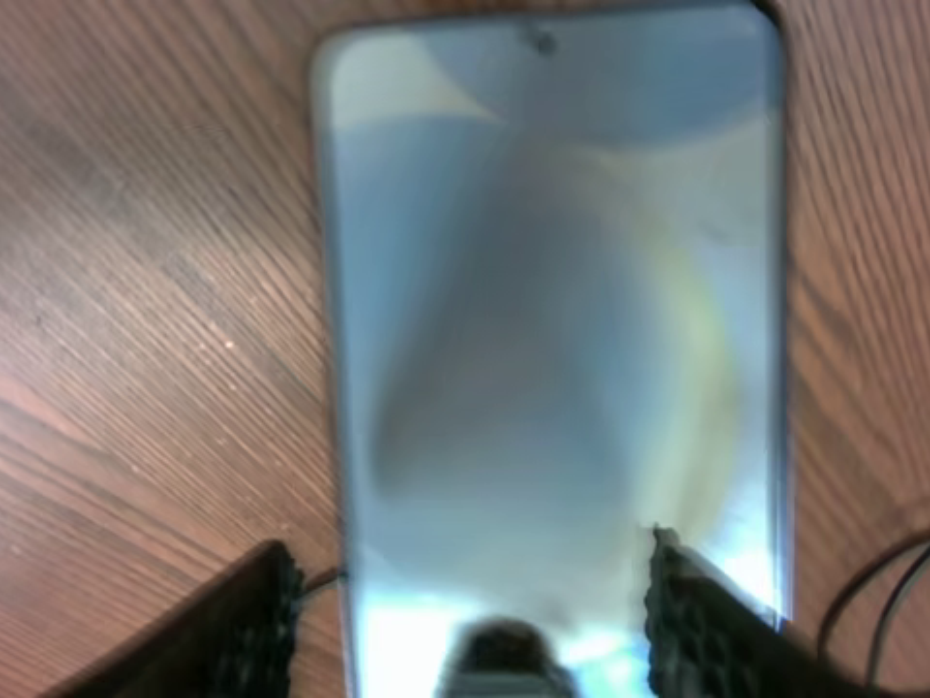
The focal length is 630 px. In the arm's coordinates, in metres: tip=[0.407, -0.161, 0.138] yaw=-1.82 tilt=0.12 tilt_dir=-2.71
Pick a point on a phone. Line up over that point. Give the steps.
Phone: at (551, 144)
Going straight down, the gripper lands at: (446, 248)
Error right in the picture ≈ 0.035 m
Error up in the picture ≈ 0.030 m
Picture right, in the arm's axes = (cos(yaw), sin(yaw)) = (cos(-1.82), sin(-1.82)) = (-0.247, -0.969)
Picture up, in the arm's axes = (-sin(yaw), cos(yaw)) = (0.969, -0.247)
Move = error right × picture right + error up × picture up = 0.035 × (-0.247, -0.969) + 0.030 × (0.969, -0.247) = (0.020, -0.041) m
Target = tip + move = (0.407, -0.161) + (0.020, -0.041) = (0.427, -0.202) m
Length of the move = √(0.020² + (-0.041)²) = 0.046 m
Lined up already (within 0.02 m)? 0.046 ≥ 0.02, so no
